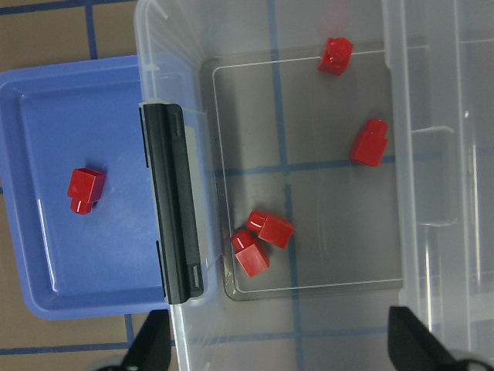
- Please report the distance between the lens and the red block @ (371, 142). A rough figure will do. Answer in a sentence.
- Looking through the camera, the red block @ (371, 142) is about 0.43 meters away.
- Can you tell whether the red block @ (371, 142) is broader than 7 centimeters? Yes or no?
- no
